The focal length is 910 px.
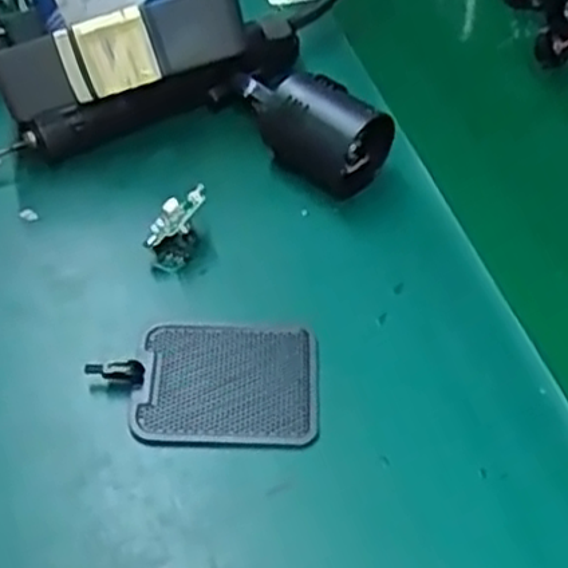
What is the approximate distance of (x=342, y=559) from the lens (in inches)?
16.84

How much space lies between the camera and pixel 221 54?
0.592 meters

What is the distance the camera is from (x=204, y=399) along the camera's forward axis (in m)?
0.483

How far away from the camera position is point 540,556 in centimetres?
43.1

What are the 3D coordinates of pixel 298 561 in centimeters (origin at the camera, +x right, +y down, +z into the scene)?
(0.7, 13.2, 42.8)

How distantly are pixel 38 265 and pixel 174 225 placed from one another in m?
0.088

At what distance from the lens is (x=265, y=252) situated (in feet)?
1.827

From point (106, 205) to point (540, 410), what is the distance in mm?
295

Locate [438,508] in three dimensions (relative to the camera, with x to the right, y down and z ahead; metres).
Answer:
(0.076, 0.111, 0.448)

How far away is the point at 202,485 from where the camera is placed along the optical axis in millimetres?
452

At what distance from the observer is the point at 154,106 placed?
619mm

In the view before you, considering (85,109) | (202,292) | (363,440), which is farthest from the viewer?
(85,109)

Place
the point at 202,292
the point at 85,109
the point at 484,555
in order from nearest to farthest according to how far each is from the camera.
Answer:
the point at 484,555 → the point at 202,292 → the point at 85,109

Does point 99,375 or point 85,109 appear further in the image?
point 85,109

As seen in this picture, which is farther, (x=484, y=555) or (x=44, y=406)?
(x=44, y=406)

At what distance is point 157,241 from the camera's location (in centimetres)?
54.5

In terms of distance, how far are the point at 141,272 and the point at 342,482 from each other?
18.4 cm

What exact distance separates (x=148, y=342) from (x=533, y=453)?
215 millimetres

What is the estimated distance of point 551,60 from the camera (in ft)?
2.241

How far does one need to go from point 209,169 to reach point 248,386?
0.180 m

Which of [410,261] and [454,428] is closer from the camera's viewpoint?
[454,428]

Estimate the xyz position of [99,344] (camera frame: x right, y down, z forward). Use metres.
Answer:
(-0.106, 0.035, 0.516)

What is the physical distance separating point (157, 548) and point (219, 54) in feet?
1.048
